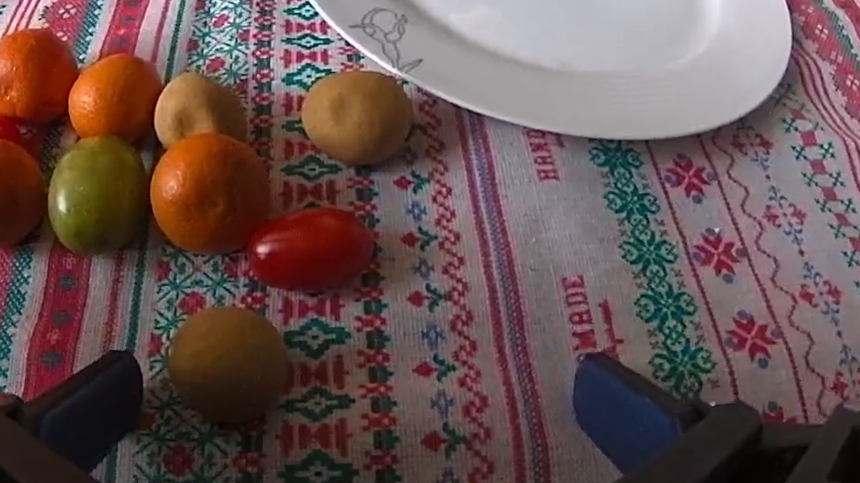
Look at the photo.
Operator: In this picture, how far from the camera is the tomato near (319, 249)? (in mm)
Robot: ~162 millimeters.
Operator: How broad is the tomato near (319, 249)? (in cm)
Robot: ~2.0 centimeters.
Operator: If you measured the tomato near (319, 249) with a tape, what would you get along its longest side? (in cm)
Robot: ~3.1 centimeters.
